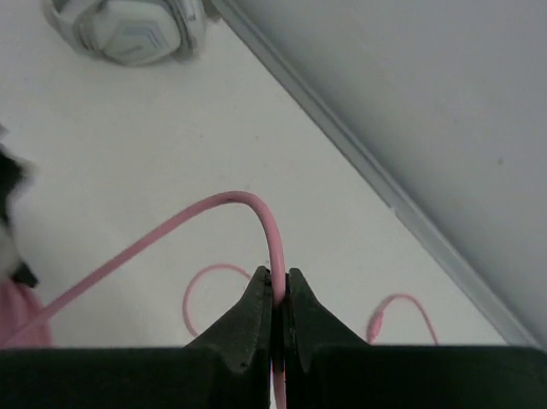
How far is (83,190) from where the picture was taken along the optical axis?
1.693ft

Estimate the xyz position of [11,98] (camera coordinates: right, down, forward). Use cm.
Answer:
(-33.7, -13.6, 53.8)

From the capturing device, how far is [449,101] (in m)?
0.545

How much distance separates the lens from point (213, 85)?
628mm

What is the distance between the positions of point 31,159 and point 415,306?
1.763ft

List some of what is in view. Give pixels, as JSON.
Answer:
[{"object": "cable", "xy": [206, 202]}]

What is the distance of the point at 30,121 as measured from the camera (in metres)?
0.532

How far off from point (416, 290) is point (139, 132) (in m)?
0.443

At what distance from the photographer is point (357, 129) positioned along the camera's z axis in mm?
685

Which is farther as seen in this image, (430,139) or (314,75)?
(314,75)

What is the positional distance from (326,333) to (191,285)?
1.444 ft

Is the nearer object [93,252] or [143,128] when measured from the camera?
[93,252]

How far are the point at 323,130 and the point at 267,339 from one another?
1.950 feet

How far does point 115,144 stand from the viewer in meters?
0.550

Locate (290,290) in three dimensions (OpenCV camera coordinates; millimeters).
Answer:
(5, 24, 115)

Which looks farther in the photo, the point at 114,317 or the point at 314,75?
the point at 314,75

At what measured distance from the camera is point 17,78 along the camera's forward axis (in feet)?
1.808

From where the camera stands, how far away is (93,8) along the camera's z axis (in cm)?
53.0
